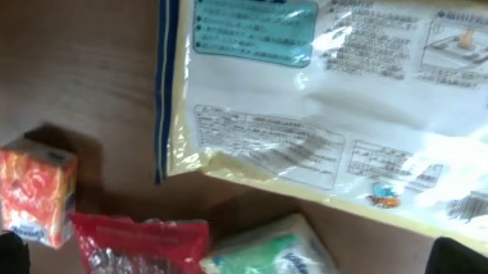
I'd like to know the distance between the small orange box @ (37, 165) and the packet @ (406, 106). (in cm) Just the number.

24.2

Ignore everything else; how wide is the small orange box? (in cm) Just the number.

5.5

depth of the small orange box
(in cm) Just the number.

29.2

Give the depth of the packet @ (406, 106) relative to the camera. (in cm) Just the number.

19.3

